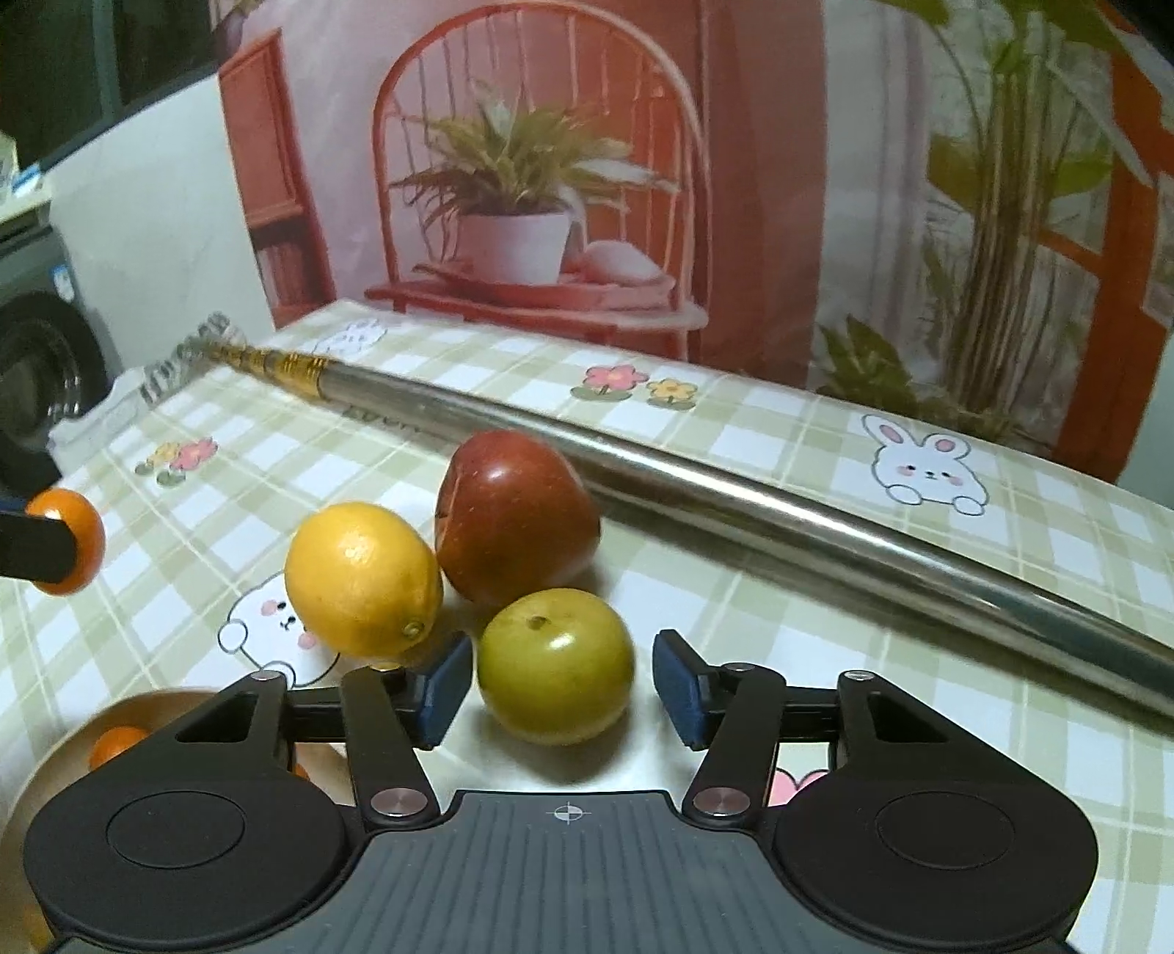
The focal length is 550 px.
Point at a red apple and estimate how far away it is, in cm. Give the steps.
Position in the image: (515, 511)
Endpoints: (435, 539), (584, 487)
Size in pixels = sqrt((584 - 435)**2 + (539 - 487)**2) = 158 px
Physical size ~ 5.5 cm
Distance = focal length * physical size / size in pixels = 550 * 5.5 / 158 = 19.1 cm
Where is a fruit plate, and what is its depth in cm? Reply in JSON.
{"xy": [148, 710], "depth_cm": 14.8}
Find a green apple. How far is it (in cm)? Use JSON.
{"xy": [556, 657], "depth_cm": 14.2}
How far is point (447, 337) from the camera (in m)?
0.433
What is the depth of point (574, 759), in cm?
16.1
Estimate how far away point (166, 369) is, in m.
0.494
